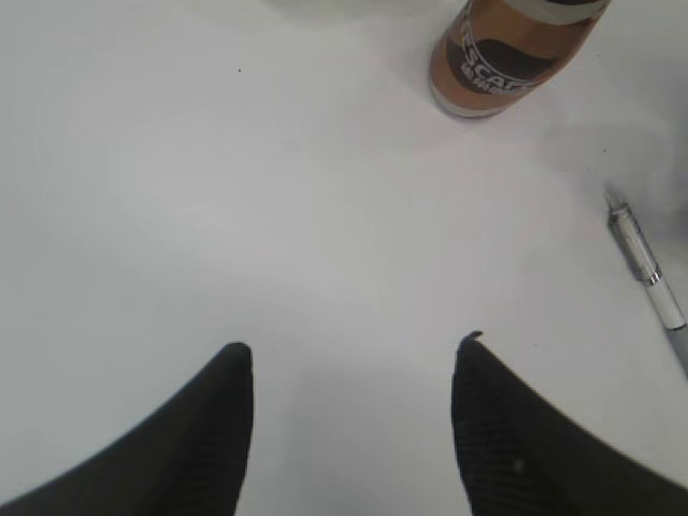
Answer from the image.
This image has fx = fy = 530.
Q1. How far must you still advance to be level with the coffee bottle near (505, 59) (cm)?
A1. 16.4

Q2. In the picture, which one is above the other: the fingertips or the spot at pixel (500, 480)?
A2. the fingertips

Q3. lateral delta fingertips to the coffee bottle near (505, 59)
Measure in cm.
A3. right 7.2

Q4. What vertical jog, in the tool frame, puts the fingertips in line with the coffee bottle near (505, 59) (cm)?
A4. up 6.2

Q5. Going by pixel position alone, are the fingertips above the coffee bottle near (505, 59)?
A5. no

